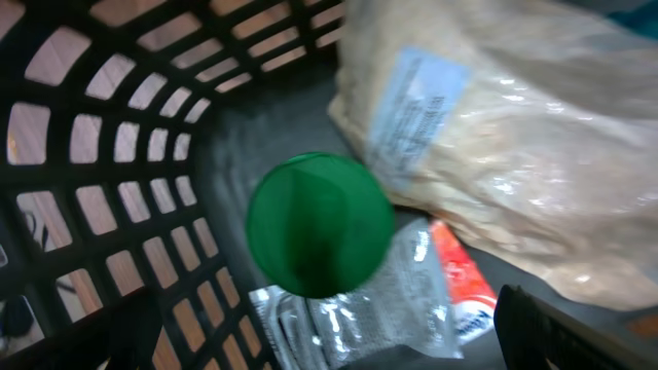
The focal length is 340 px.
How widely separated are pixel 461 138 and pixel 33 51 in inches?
6.65

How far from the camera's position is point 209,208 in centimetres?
23.1

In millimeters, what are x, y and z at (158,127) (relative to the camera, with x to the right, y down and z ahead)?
(-96, -32, 185)

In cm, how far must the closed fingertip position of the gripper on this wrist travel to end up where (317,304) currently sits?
11.8

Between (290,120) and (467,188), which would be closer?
(467,188)

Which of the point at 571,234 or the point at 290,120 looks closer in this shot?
the point at 571,234

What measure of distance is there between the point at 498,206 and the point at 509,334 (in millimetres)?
104

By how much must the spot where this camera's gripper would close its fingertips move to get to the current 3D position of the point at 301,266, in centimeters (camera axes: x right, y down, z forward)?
(-1.1, 0.2, 5.3)

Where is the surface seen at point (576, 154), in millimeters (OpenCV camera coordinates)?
(111, -14, 149)

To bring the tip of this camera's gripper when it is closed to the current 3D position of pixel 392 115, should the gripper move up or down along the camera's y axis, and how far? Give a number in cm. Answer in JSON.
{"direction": "up", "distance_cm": 6.9}

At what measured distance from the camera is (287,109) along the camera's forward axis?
0.228m

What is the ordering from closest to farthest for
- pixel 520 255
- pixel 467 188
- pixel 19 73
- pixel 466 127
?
pixel 19 73
pixel 466 127
pixel 467 188
pixel 520 255

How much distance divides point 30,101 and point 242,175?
0.424ft

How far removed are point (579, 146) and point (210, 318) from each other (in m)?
0.207

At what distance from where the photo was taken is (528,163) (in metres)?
0.158

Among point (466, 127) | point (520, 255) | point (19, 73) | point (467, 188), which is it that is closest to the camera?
point (19, 73)

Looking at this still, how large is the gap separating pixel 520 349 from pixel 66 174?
169 millimetres

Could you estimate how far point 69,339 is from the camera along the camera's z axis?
0.065 m

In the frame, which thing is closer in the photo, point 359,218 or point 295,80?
point 359,218

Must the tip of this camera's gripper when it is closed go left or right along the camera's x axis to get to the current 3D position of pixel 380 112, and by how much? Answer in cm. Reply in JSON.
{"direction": "right", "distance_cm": 2.7}

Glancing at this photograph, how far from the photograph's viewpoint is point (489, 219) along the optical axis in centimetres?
18.9

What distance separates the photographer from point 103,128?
0.150 meters

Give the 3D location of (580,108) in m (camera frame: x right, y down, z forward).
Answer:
(0.106, -0.033, 0.140)

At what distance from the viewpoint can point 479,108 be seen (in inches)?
5.92

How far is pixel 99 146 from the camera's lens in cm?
14.9

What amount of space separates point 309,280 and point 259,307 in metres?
0.089

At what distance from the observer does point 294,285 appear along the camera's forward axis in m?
0.148
